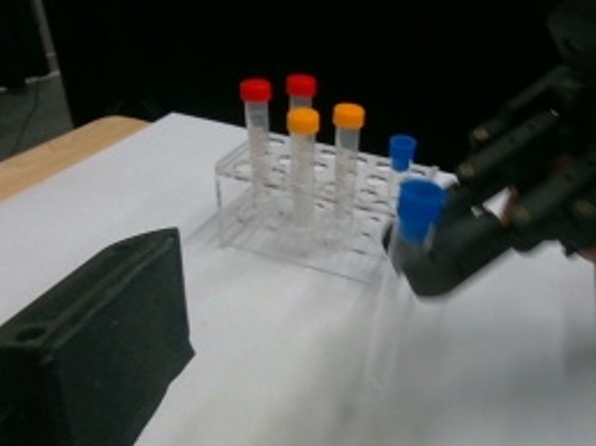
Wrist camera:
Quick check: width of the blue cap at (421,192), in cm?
Just about 1.5 centimetres.
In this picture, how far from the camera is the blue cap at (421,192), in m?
It's roughly 0.181 metres from the lens.
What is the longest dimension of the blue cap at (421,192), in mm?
My estimate is 23 millimetres.
